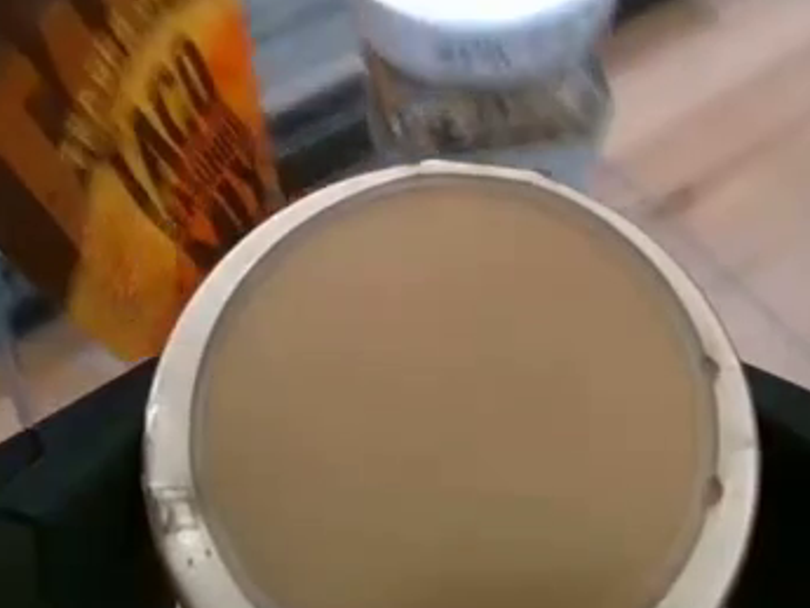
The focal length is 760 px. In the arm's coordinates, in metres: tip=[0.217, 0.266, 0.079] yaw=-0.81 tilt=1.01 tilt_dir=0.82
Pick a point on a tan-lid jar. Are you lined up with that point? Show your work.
Tan-lid jar: pixel (435, 402)
Spot straight below the gripper: (440, 374)
Error right in the picture ≈ -0.001 m
Error up in the picture ≈ -0.018 m
Picture right, in the arm's axes = (cos(yaw), sin(yaw)) = (cos(-0.81), sin(-0.81)) = (0.689, -0.724)
Picture up, in the arm's axes = (-sin(yaw), cos(yaw)) = (0.724, 0.689)
Move = error right × picture right + error up × picture up = -0.001 × (0.689, -0.724) + (-0.018) × (0.724, 0.689) = (-0.014, -0.012) m
New position = tip + move = (0.217, 0.266) + (-0.014, -0.012) = (0.203, 0.254) m
Length of the move = √((-0.014)² + (-0.012)²) = 0.018 m
Lined up (within 0.02 m)? 0.018 < 0.02, so yes
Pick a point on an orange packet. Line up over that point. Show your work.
Orange packet: pixel (118, 120)
Spot straight below the gripper: (440, 374)
Error right in the picture ≈ -0.053 m
Error up in the picture ≈ 0.044 m
Picture right, in the arm's axes = (cos(yaw), sin(yaw)) = (cos(-0.81), sin(-0.81)) = (0.689, -0.724)
Picture up, in the arm's axes = (-sin(yaw), cos(yaw)) = (0.724, 0.689)
Move = error right × picture right + error up × picture up = -0.053 × (0.689, -0.724) + 0.044 × (0.724, 0.689) = (-0.005, 0.069) m
New position = tip + move = (0.217, 0.266) + (-0.005, 0.069) = (0.212, 0.335) m
Length of the move = √((-0.005)² + 0.069²) = 0.069 m
Already lined up (within 0.02 m)? 0.069 ≥ 0.02, so no
